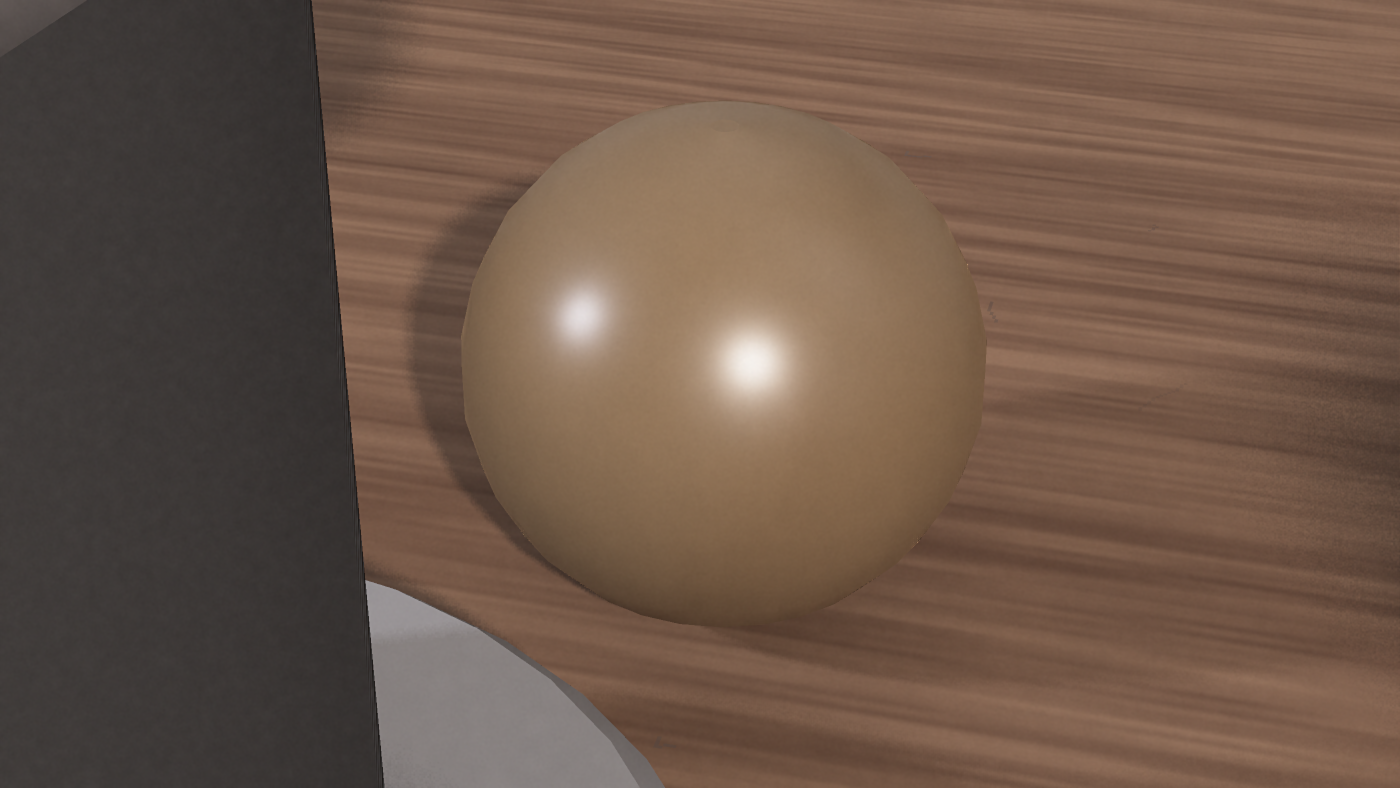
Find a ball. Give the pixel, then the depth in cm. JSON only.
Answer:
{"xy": [723, 363], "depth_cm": 26.8}

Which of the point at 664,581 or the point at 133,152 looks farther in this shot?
the point at 664,581

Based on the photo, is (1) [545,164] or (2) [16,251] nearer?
(2) [16,251]

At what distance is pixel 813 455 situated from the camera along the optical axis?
0.272 meters

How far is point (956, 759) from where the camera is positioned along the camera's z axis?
287 millimetres

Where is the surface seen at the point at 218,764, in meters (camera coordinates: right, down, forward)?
(-0.034, 0.026, 0.165)

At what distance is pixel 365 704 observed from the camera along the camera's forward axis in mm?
187

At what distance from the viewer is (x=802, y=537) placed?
0.277 metres

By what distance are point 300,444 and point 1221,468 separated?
20.3cm

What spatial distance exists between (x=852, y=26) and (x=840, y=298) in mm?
216

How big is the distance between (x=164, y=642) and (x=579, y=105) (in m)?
0.298

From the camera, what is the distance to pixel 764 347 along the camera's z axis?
0.268 m

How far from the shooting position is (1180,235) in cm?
40.2

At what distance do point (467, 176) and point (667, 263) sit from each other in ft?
0.513

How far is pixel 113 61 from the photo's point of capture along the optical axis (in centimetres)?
13.7

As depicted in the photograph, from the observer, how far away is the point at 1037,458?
13.53 inches

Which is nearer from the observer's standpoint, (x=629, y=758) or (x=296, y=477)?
(x=296, y=477)

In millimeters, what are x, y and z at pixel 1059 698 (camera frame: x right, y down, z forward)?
(45, 38, 297)
